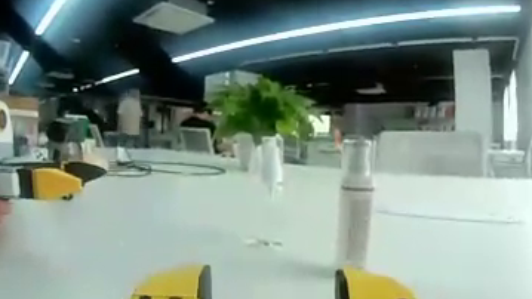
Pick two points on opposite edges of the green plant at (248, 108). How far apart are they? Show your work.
Real span: about 30.6 cm
Opposite edges: (215, 110), (310, 107)
Apparent span = sqrt((310 - 215)^2 + (110 - 107)^2) = 95 px
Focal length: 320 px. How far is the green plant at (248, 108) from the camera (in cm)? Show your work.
Depth = focal length * real span / apparent span = 320 * 30.6 / 95 = 103.1 cm
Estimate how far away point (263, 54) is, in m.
5.225
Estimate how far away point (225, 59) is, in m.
5.344
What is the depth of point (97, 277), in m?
0.202
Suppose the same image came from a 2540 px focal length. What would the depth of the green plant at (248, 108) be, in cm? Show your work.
Depth = focal length * real span / apparent span = 2540 * 30.6 / 95 = 818.1 cm
